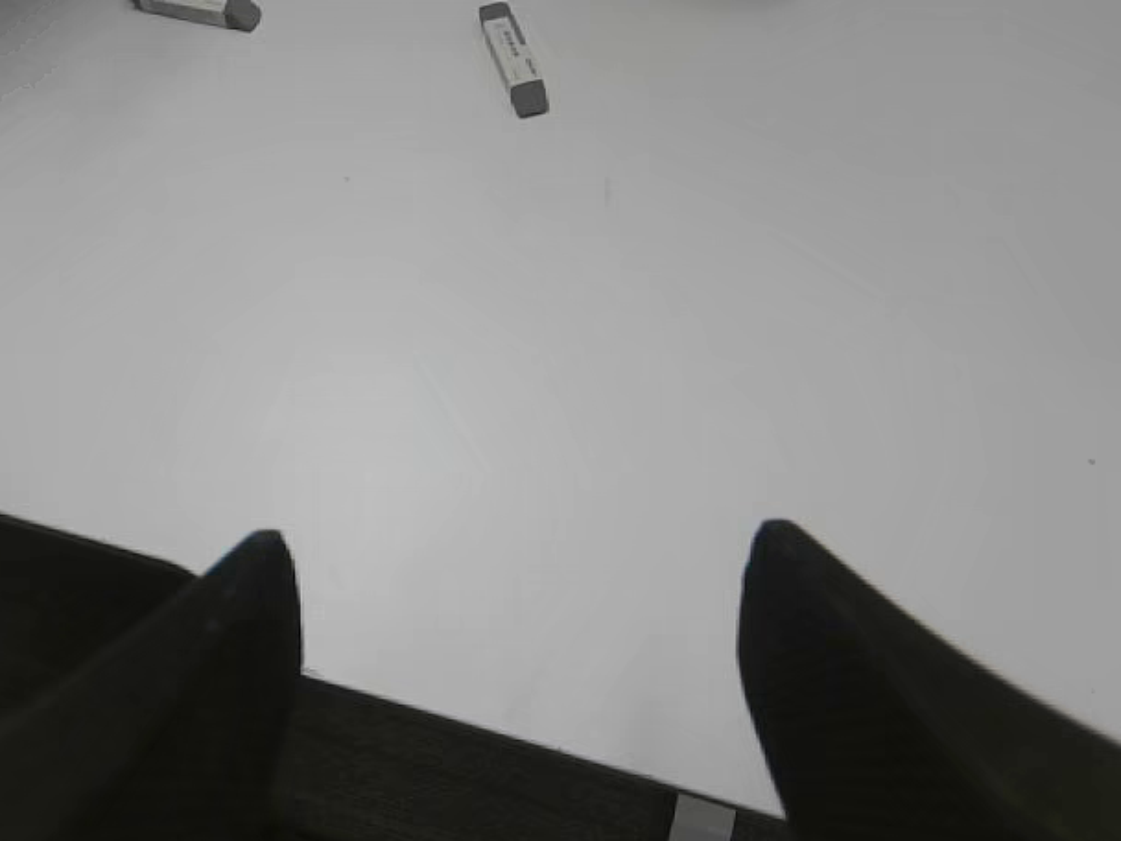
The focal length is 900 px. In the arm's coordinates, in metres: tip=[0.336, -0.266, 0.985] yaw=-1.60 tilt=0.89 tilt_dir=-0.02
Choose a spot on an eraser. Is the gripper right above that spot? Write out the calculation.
Eraser: pixel (504, 35)
Going straight down, the gripper lands at: (531, 759)
Error right in the image ≈ -0.005 m
Error up in the image ≈ 0.322 m
Image right, in the arm's axes = (cos(yaw), sin(yaw)) = (cos(-1.60), sin(-1.60)) = (-0.029, -1.000)
Image up, in the arm's axes = (-sin(yaw), cos(yaw)) = (1.000, -0.029)
Move = error right * image right + error up * image up = -0.005 * (-0.029, -1.000) + 0.322 * (1.000, -0.029) = (0.322, -0.004) m
New position = tip + move = (0.336, -0.266) + (0.322, -0.004) = (0.658, -0.270) m
Distance to move = sqrt(0.322^2 + (-0.004)^2) = 0.322 m
Lined up (within 0.02 m)? 0.322 >= 0.02, so no
